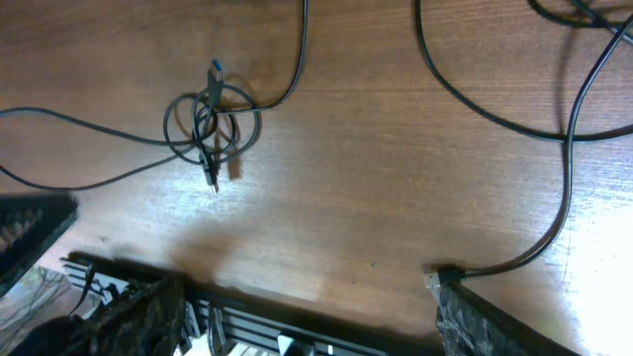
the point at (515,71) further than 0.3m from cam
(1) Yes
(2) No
2
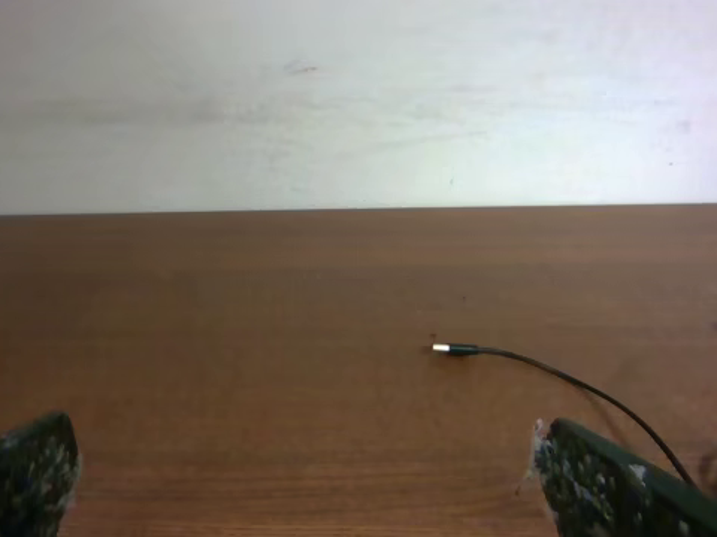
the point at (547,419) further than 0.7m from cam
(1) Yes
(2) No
2
